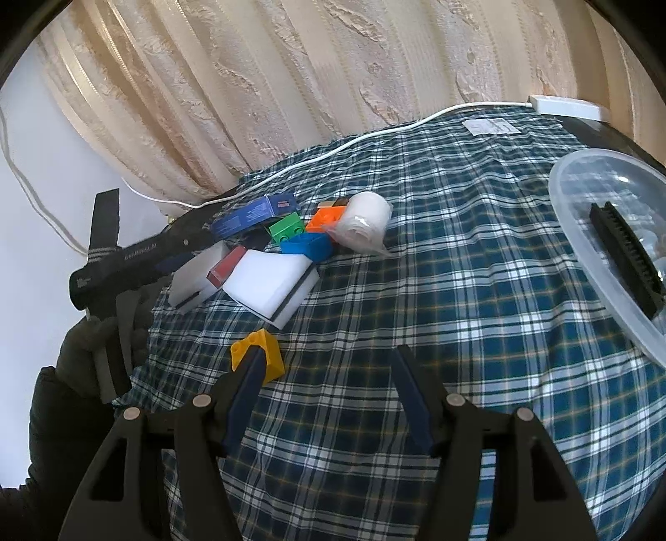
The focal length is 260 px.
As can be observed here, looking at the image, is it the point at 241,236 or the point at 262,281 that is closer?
the point at 262,281

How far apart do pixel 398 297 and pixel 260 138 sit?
1.551ft

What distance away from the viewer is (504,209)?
0.169 meters

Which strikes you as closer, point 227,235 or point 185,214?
point 227,235

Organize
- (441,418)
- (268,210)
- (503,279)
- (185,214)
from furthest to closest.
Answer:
1. (185,214)
2. (268,210)
3. (503,279)
4. (441,418)

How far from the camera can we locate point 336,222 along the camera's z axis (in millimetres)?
205

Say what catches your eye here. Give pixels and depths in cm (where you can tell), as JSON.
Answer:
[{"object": "orange brick", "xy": [327, 217]}, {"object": "green brick", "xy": [285, 228], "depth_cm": 23.8}, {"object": "bigger white sponge", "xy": [271, 286], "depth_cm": 19.1}, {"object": "clear plastic tub", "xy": [590, 199]}, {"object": "checked cloth", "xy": [416, 291], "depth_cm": 16.4}, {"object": "wrapped white roll", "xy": [364, 222], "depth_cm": 18.6}]

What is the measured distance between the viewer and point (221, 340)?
0.216 metres

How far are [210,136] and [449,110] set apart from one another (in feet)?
1.556

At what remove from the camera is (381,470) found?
0.332 feet

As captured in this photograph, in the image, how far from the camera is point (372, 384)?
5.39 inches

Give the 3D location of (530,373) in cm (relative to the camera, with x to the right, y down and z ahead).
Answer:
(10.5, 4.6, 9.6)

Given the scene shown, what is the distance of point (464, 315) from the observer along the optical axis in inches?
5.39

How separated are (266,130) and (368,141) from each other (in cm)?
21.7

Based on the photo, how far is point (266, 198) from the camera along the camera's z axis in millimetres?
253

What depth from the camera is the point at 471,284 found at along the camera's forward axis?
147 mm

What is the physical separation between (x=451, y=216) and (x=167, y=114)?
0.640m

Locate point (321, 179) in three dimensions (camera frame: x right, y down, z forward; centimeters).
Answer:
(-0.9, -15.2, 34.9)
